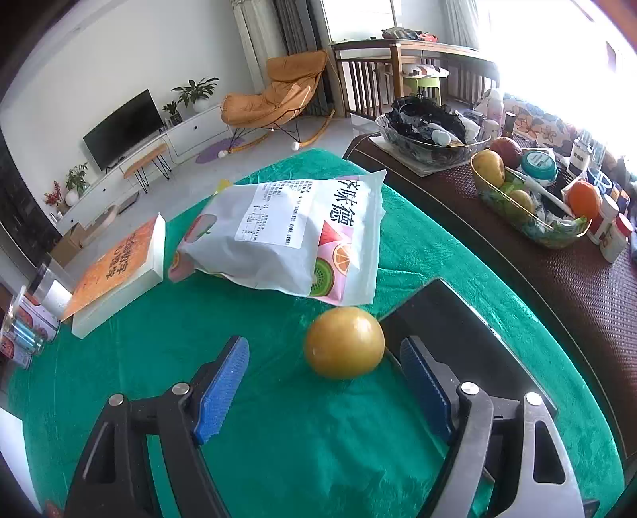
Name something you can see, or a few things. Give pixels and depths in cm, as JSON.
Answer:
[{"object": "yellow fruit", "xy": [344, 348], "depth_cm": 13.1}, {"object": "snack bag", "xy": [294, 239], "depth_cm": 19.7}]

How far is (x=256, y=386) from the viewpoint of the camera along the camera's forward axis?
0.171 metres

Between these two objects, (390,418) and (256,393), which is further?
(256,393)

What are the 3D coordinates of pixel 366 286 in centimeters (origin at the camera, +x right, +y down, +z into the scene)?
(3.4, 1.0, 18.7)

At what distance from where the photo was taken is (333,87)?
163.2 cm

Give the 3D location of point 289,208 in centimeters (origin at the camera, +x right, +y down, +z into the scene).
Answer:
(-2.9, -5.8, 21.1)

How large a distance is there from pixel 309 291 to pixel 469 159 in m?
0.380

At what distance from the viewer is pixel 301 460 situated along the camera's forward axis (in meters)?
0.132

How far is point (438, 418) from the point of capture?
0.212ft

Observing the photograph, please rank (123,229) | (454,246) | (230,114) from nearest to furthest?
(454,246)
(230,114)
(123,229)

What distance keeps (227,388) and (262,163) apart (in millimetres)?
1687

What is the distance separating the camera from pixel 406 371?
0.322 feet

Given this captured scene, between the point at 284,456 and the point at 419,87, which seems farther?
the point at 419,87

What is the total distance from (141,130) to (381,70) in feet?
7.485

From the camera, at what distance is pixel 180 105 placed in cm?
170.4

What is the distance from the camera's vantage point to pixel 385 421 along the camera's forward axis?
140 mm

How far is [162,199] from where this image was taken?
63.33 inches

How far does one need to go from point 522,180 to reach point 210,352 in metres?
0.484
